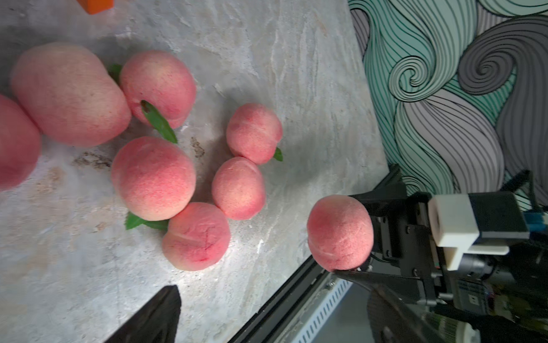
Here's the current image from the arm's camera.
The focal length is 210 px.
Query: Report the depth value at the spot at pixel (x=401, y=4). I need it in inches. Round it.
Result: roughly 21 in
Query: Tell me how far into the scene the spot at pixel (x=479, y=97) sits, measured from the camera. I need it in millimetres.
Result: roughly 504 mm
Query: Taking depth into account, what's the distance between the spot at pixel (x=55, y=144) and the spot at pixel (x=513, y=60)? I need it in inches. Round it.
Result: roughly 31 in
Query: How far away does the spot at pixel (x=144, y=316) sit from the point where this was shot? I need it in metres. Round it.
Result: roughly 0.07 m
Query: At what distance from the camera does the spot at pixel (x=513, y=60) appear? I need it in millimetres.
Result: roughly 448 mm
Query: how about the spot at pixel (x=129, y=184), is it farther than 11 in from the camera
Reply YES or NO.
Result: NO
